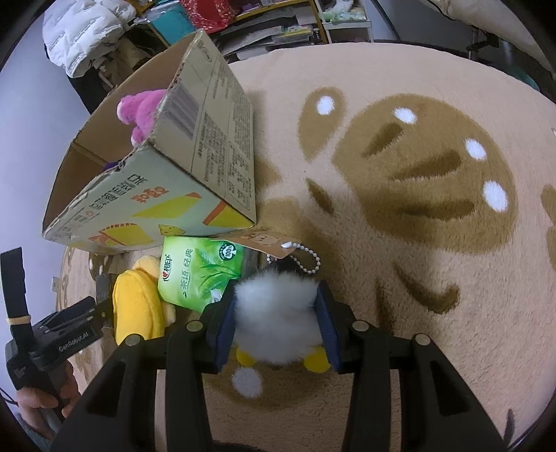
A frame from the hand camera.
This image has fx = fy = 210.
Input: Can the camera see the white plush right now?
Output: Yes.
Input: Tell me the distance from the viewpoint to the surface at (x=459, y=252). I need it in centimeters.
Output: The surface at (x=459, y=252) sits about 10.2 centimetres away.
